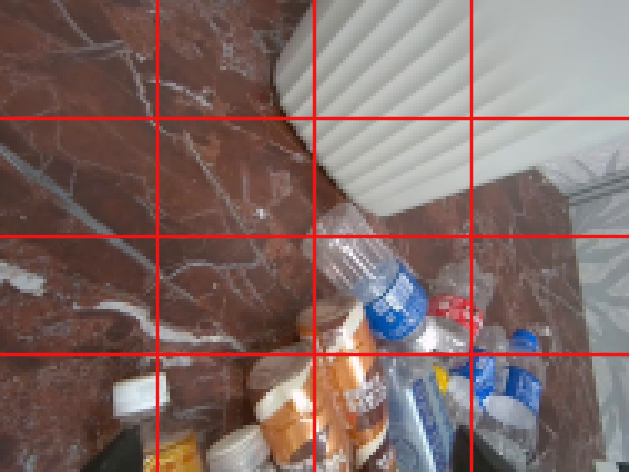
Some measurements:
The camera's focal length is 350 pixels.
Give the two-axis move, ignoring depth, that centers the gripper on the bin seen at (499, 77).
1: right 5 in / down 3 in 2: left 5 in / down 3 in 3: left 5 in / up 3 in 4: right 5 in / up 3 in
4

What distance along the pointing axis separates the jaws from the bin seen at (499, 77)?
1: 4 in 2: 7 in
2

